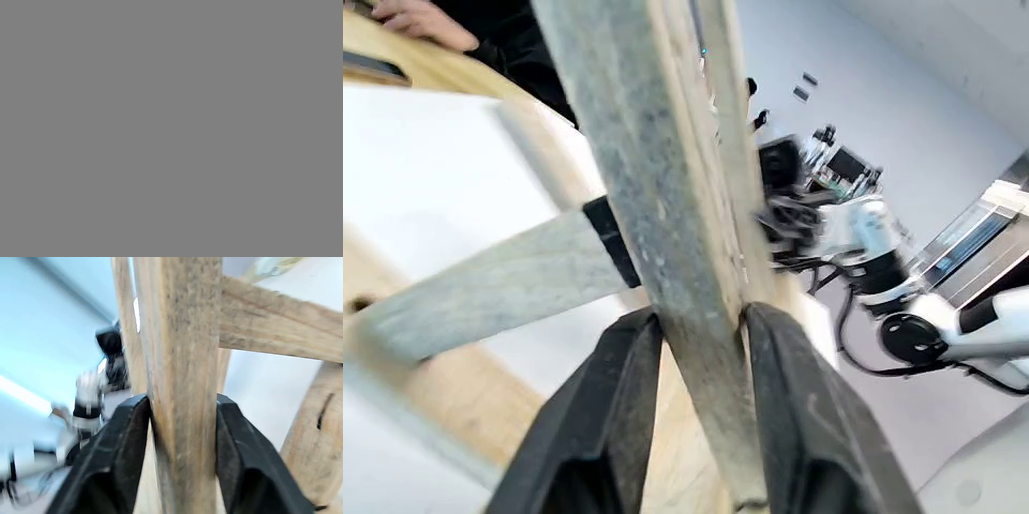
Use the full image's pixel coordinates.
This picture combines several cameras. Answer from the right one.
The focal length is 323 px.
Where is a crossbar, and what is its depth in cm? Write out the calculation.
Location: (493, 284)
Endpoints: (474, 255), (501, 331)
Span in pixels = √((501 - 474)² + (331 - 255)²) = 81 px
Physical span ≈ 3.0 cm
Depth = focal length · physical span / span in pixels = 323 · 3.0 / 81 = 12.0 cm
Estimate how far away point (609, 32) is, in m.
0.063
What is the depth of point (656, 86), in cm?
6.6
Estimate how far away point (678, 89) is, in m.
0.067
